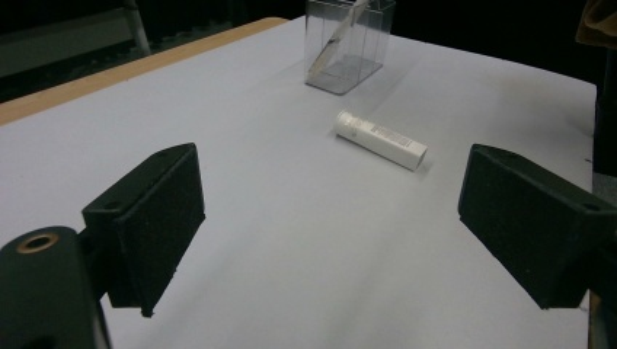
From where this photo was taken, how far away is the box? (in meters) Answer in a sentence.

That's 0.363 m.

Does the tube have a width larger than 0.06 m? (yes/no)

no

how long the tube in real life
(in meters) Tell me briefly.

Roughly 0.090 m.

